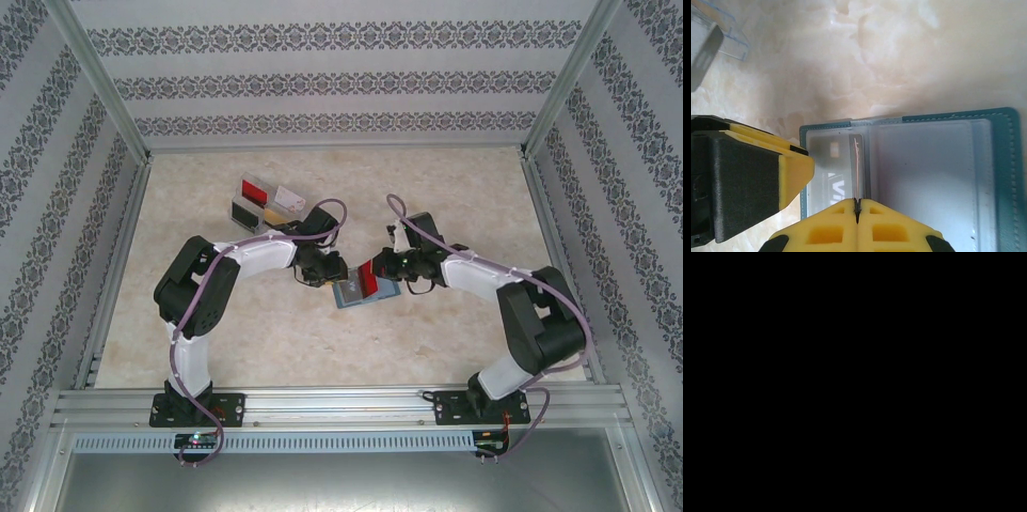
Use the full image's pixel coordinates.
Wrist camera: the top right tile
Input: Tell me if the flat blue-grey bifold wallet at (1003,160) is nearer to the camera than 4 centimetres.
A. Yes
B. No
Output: B
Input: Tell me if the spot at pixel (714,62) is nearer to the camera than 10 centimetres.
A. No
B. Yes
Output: A
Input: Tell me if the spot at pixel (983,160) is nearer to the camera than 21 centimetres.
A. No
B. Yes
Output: B
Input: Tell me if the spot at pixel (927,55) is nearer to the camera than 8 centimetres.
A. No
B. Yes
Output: A
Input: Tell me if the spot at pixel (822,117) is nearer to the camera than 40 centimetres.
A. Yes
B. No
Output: A
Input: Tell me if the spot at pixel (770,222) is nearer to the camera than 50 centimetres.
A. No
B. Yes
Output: B
